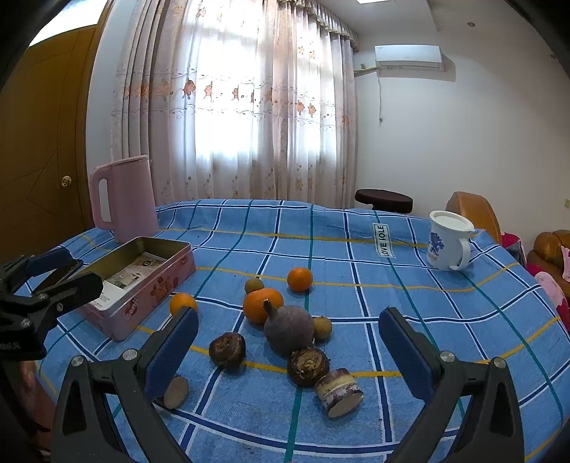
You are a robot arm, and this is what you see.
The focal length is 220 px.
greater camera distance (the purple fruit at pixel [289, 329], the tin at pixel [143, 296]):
tin
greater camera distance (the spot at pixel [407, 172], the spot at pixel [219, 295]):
spot at pixel [407, 172]
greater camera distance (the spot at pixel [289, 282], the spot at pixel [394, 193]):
spot at pixel [394, 193]
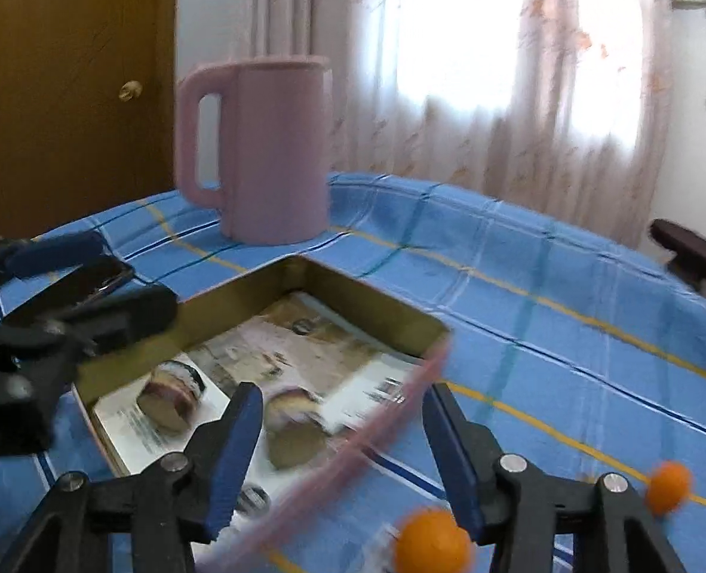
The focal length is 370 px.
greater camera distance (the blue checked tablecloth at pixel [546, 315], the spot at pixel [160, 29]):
spot at pixel [160, 29]
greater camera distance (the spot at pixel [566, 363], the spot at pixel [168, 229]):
spot at pixel [168, 229]
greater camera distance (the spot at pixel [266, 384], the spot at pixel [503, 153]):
spot at pixel [503, 153]
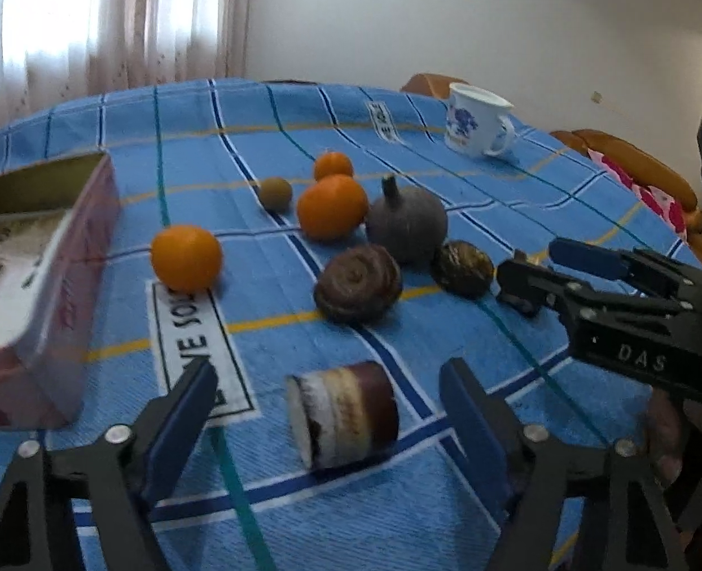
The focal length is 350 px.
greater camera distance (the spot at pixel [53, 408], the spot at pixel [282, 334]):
spot at pixel [282, 334]
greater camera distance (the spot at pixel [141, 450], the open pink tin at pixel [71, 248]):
open pink tin at pixel [71, 248]
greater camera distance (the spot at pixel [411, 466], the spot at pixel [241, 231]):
spot at pixel [241, 231]
